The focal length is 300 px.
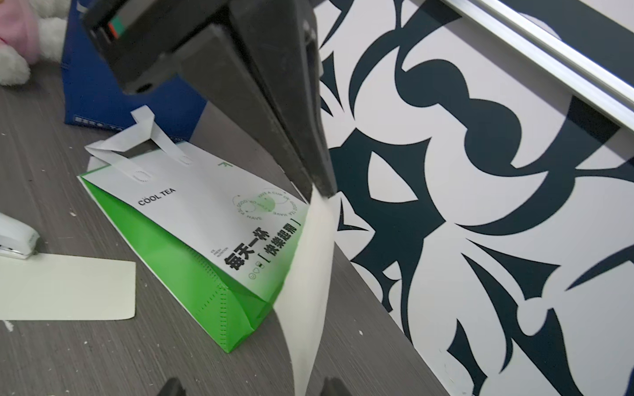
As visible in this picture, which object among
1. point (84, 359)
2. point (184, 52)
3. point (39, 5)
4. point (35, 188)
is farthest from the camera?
point (39, 5)

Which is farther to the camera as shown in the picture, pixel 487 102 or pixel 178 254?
pixel 487 102

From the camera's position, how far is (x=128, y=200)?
31.4 cm

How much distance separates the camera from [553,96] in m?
0.481

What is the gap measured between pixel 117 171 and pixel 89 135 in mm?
108

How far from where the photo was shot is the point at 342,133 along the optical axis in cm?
63.1

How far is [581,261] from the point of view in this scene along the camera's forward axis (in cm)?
47.6

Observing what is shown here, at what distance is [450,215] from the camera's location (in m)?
0.548

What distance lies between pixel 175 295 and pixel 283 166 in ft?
0.941

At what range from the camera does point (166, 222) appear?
303 millimetres

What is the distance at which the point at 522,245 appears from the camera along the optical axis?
504 millimetres

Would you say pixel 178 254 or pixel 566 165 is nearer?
pixel 178 254

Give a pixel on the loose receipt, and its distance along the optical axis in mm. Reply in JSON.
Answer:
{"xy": [51, 291], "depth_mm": 245}

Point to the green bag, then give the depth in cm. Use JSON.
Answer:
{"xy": [202, 212], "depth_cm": 34.3}

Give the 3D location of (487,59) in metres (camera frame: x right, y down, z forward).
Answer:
(0.244, -0.189, 0.513)

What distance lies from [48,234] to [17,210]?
0.132 ft

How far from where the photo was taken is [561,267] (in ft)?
1.593

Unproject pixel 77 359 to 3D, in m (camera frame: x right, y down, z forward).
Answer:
(-0.217, 0.137, 0.227)

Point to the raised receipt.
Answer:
(309, 275)

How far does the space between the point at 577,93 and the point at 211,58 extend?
0.509m
